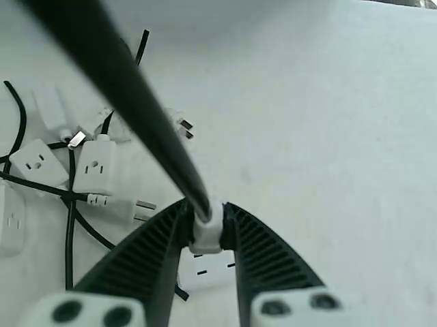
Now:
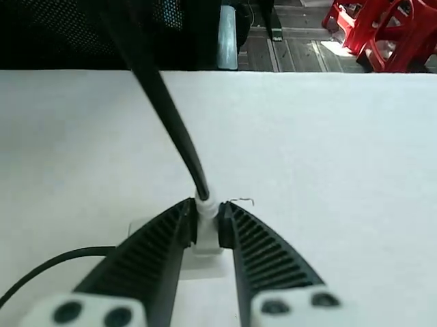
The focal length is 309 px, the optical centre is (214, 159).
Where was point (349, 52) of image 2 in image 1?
out of view
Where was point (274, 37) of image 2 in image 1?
out of view
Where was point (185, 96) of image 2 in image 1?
[318, 10]
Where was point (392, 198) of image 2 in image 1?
out of view
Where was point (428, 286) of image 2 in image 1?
out of view
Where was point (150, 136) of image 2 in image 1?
[288, 37]
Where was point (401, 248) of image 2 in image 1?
out of view
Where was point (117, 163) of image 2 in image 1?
[263, 53]
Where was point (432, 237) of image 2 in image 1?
out of view
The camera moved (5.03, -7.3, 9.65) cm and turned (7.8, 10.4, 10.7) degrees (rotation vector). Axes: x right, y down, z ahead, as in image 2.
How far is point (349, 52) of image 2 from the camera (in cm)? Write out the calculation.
Match in image 1: out of view, so can't triangulate
Depth ≈ 129.9 cm
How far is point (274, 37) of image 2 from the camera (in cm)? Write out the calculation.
Match in image 1: out of view, so can't triangulate
Depth ≈ 134.6 cm
